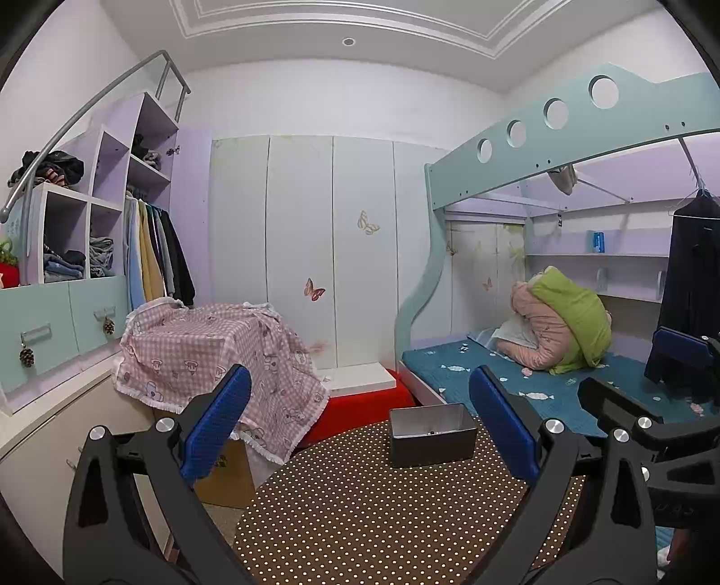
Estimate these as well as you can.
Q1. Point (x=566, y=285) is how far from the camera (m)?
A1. 1.242 m.

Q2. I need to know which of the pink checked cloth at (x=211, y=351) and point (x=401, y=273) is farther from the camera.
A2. Point (x=401, y=273) is the farther one.

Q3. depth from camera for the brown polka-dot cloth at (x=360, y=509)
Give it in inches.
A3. Approximately 11.7 in.

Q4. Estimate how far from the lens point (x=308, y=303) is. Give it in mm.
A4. That's 1611 mm.

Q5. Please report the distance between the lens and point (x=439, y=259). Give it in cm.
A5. Maybe 174.6 cm.

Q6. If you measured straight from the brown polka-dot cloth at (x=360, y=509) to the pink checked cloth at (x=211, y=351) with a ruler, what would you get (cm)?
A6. Around 70.1 cm.

